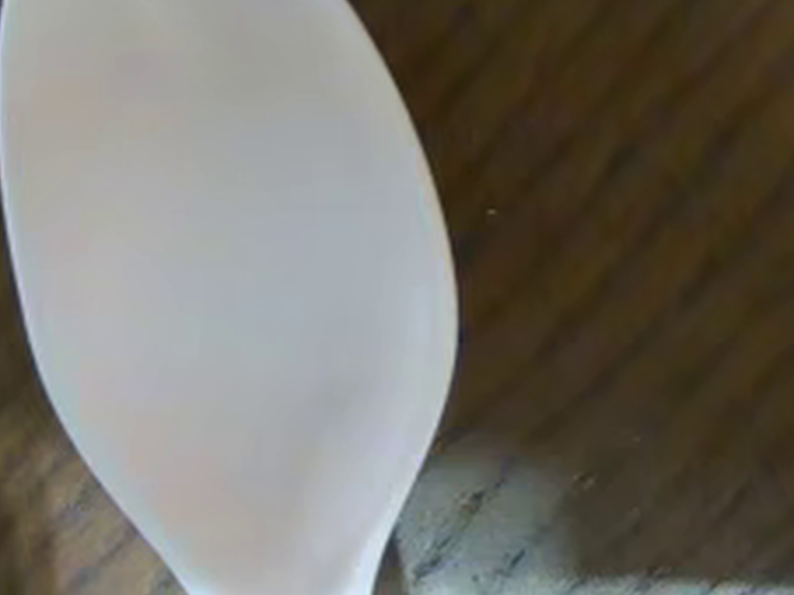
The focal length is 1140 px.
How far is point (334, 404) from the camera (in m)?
0.094
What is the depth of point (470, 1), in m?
0.088
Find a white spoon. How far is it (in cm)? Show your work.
Location: (229, 246)
Edge pixels: (70, 435), (452, 363)
Size in the image = √((452 − 70)² + (435 − 363)²) = 389 px
Physical size ≈ 3.2 cm
Distance from the camera = focal length × physical size ÷ size in the image = 1140 × 3.2 ÷ 389 = 9.4 cm
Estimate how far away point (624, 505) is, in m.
0.098
